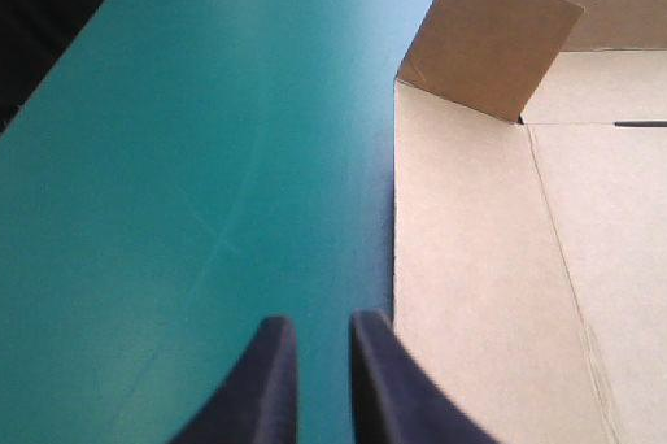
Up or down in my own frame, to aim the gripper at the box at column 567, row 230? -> Down
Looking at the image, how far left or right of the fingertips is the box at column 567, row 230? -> Right by 12.3 cm
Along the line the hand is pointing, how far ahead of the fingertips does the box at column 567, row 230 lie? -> Approx. 18.5 cm
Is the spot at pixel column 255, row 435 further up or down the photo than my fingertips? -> Down
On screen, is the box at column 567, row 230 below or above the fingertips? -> Above
